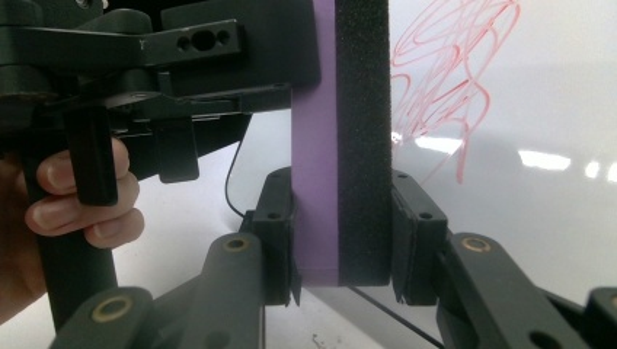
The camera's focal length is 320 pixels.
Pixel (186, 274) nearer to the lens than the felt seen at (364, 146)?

no

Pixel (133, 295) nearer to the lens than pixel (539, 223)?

yes

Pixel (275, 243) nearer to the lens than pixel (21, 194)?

yes

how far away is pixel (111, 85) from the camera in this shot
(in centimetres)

8.5 cm

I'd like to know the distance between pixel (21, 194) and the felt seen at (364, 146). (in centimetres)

17.0 cm

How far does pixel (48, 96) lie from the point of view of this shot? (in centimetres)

8.4 cm

